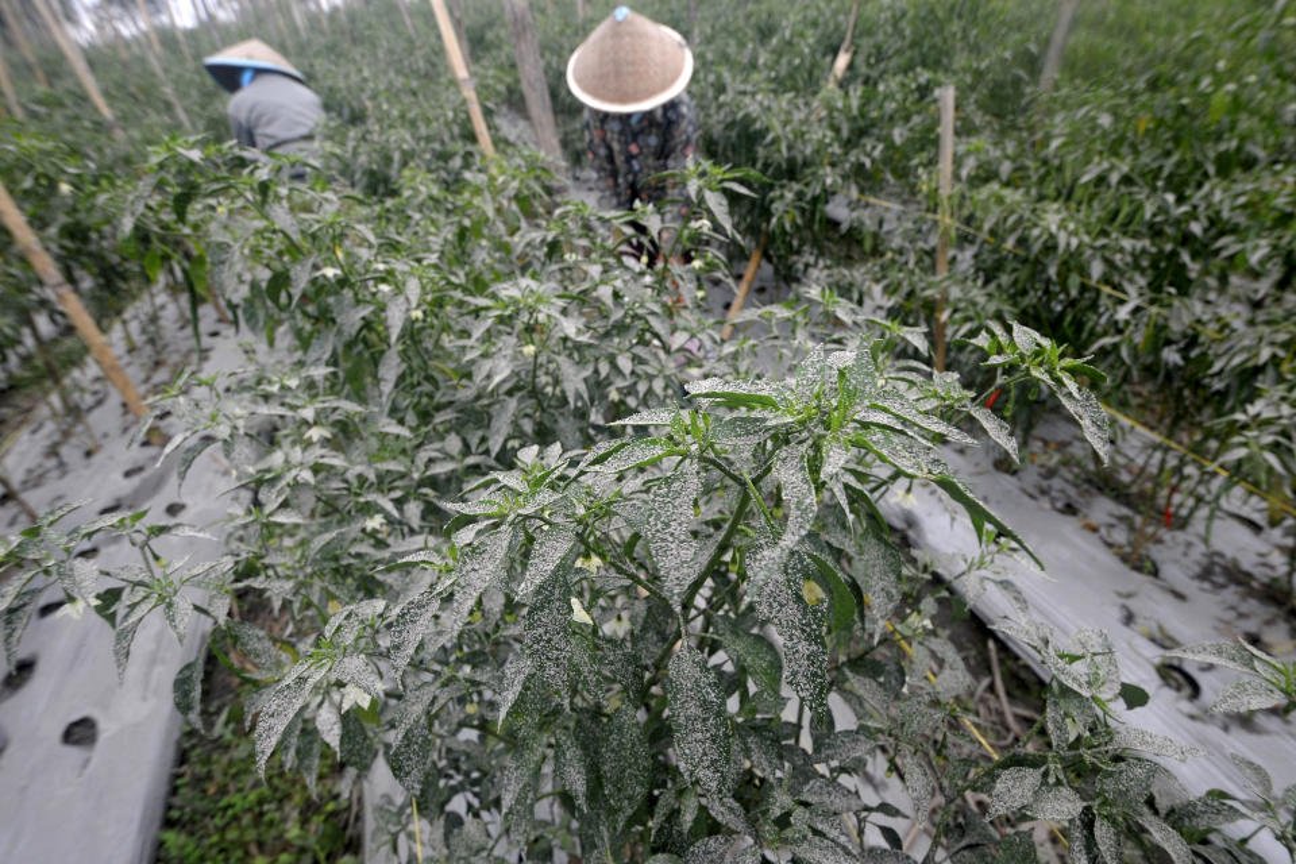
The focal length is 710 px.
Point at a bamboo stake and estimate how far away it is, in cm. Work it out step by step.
Position in the image: (947, 227)
Endpoints: (938, 370), (947, 84)
Apparent size = sqrt((947 - 938)^2 + (370 - 84)^2) = 286 px
Real size ≈ 88.0 cm
Distance = focal length * real size / apparent size = 710 * 88.0 / 286 = 218.5 cm
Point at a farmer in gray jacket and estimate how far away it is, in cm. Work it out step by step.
Position in the image: (266, 99)
Endpoints: (227, 47), (308, 153)
Apparent size = sqrt((308 - 227)^2 + (153 - 47)^2) = 133 px
Real size ≈ 59.3 cm
Distance = focal length * real size / apparent size = 710 * 59.3 / 133 = 316.6 cm
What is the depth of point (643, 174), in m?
2.73
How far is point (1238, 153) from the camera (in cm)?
184.5
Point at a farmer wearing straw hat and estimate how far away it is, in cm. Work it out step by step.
Position in the image: (635, 105)
Endpoints: (627, 8), (643, 200)
Apparent size = sqrt((643 - 627)^2 + (200 - 8)^2) = 193 px
Real size ≈ 67.2 cm
Distance = focal length * real size / apparent size = 710 * 67.2 / 193 = 247.2 cm
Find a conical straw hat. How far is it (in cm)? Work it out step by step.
Position in the image: (247, 60)
Endpoints: (203, 64), (289, 62)
Apparent size = sqrt((289 - 203)^2 + (64 - 62)^2) = 86 px
Real size ≈ 39.7 cm
Distance = focal length * real size / apparent size = 710 * 39.7 / 86 = 327.8 cm
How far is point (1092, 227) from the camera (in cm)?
193.8
